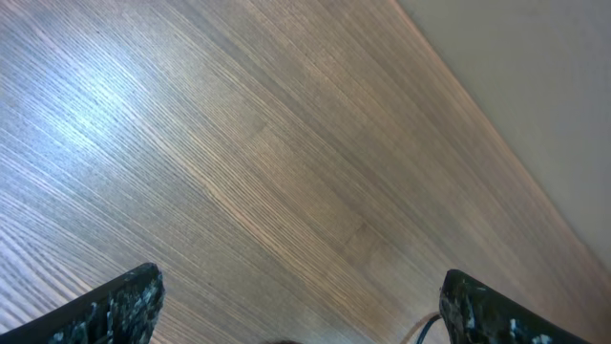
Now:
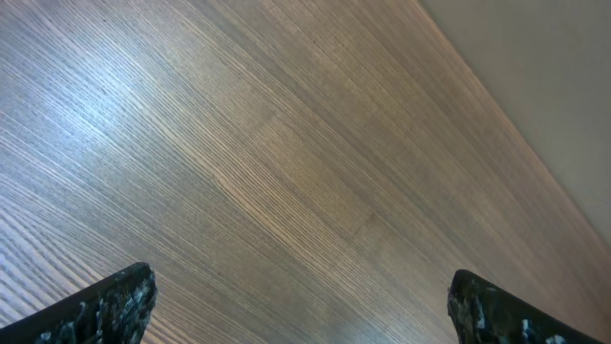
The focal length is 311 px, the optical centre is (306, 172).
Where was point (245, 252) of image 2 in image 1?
[236, 262]
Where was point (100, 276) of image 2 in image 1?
[90, 287]
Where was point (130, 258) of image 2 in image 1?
[120, 269]
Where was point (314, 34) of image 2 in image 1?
[306, 47]
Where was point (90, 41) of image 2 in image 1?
[83, 52]
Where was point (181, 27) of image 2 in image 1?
[175, 39]
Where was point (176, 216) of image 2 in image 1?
[167, 226]
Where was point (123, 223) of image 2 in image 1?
[113, 233]
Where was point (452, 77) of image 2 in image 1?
[441, 89]
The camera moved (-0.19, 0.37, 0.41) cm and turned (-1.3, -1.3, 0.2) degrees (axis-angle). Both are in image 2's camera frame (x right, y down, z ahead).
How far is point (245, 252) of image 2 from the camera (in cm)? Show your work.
Same point in image 1: (236, 262)
Lens distortion: small
With the camera's turn undone = (236, 262) rotated by (1.3, 1.3, -0.2) degrees = (244, 254)
Disparity in y = 254 - 252 = 2 px, too small to triangulate
Estimated depth ≈ 31.4 cm
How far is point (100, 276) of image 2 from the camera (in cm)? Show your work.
Same point in image 1: (90, 287)
Lens distortion: small
With the camera's turn undone = (90, 287) rotated by (1.3, 1.3, -0.2) degrees = (102, 278)
Disparity in x = 102 - 100 = 2 px, too small to triangulate
Estimated depth ≈ 26.5 cm
